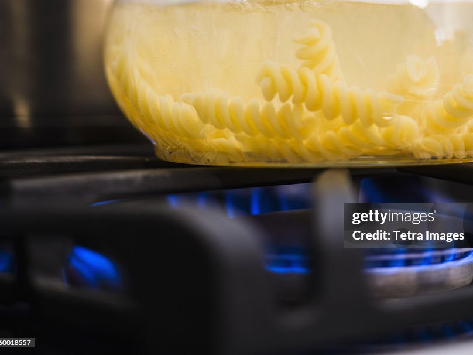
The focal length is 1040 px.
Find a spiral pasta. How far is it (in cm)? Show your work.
Position in the image: (327, 95)
Edge pixels: (259, 77), (394, 113)
Size in pixels = √((394 - 259)² + (113 - 77)²) = 140 px
True size ≈ 5.0 cm
Distance from the camera = focal length · true size / size in pixels = 1040 · 5.0 / 140 = 37.1 cm
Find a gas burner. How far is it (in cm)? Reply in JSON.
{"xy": [385, 271], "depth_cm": 35.3}
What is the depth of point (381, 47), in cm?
38.0
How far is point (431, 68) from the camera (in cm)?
38.3
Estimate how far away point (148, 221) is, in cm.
30.2
